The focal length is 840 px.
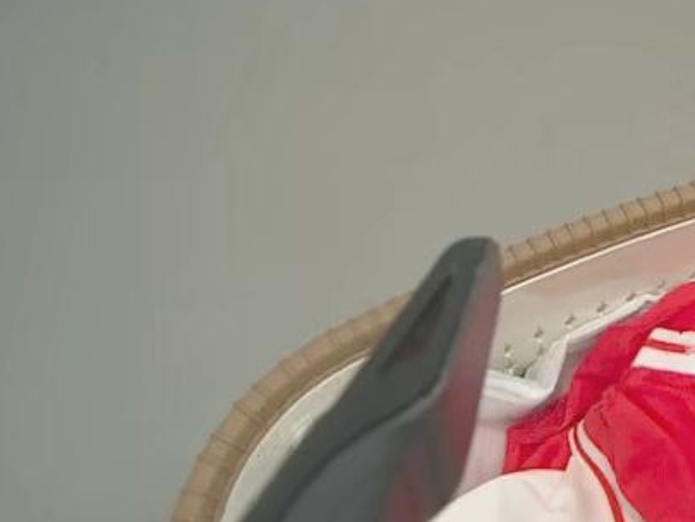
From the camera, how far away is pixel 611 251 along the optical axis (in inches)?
10.54

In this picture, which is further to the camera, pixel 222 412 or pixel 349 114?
pixel 349 114

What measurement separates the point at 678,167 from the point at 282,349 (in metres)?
0.221

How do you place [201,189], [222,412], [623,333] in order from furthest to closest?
1. [201,189]
2. [222,412]
3. [623,333]

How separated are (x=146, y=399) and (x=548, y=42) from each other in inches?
10.95

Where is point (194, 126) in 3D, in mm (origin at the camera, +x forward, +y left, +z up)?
(494, 76, 72)

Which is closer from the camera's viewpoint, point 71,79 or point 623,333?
point 623,333

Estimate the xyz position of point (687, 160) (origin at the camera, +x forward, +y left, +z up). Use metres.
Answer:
(0.429, -0.179, 0.055)

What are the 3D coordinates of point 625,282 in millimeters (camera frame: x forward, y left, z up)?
(283, -94, -8)

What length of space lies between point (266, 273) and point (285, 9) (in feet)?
0.553

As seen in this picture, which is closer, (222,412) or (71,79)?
(222,412)

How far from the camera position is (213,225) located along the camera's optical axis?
465 mm

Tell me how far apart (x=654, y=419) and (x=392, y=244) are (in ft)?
0.647

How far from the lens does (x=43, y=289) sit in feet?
1.529

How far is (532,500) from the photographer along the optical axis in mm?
295

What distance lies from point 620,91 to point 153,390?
28.0 cm

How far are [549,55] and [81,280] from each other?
26.6 centimetres

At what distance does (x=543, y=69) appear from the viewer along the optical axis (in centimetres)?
47.1

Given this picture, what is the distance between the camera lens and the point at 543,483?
11.60 inches

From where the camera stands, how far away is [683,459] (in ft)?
0.865

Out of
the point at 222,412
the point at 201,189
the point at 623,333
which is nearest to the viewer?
the point at 623,333

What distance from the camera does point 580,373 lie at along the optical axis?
294 mm

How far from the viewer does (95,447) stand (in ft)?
1.401
